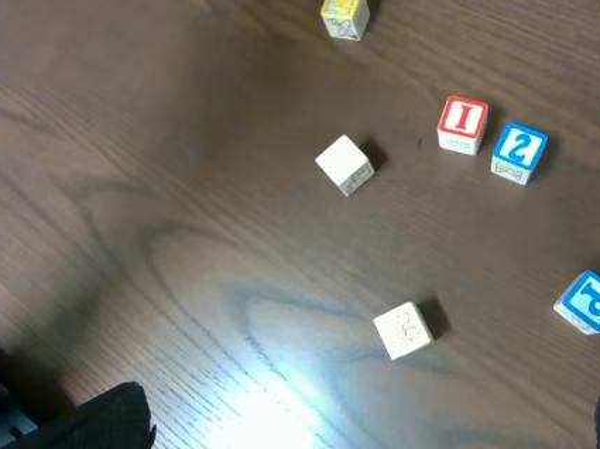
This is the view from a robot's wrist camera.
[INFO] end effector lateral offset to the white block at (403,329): Right 0.024 meters.
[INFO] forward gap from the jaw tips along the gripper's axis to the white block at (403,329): 0.189 meters.
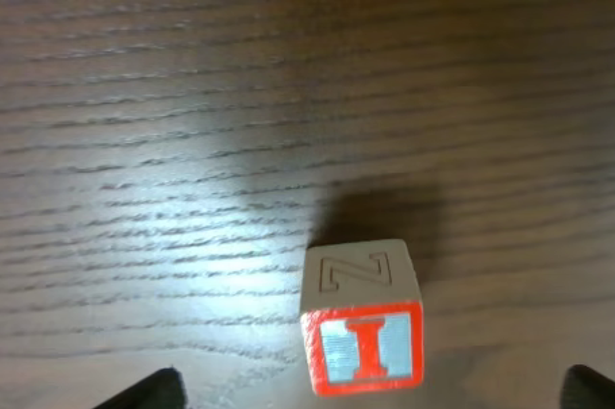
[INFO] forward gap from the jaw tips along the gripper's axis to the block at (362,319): 0.018 meters.
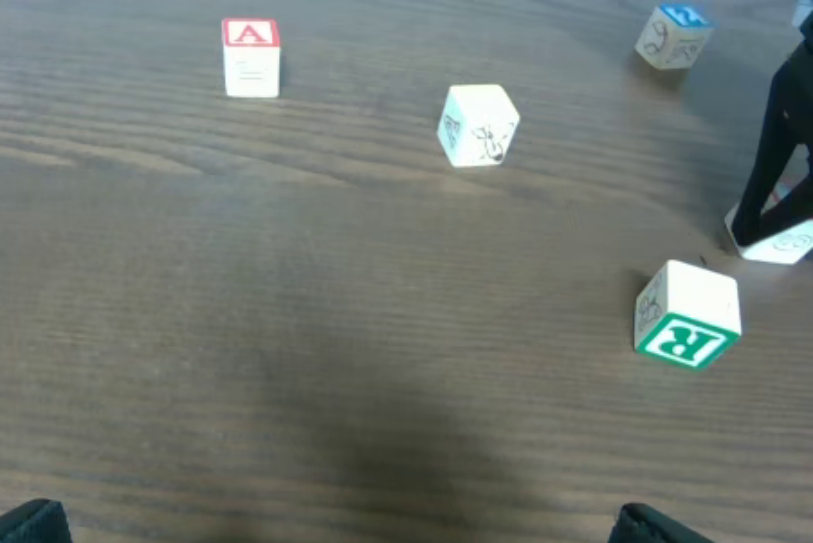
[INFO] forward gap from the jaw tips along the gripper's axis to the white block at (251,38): 0.277 meters.
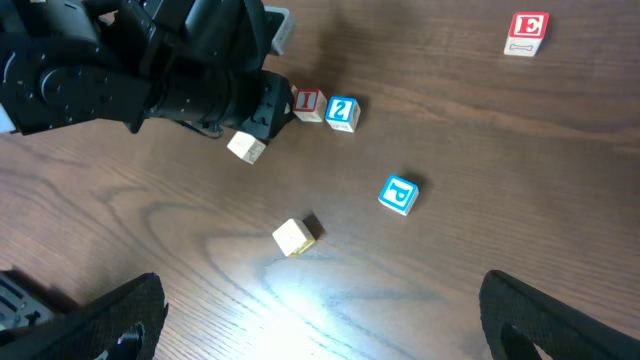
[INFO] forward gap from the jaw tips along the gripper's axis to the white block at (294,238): 0.220 meters.
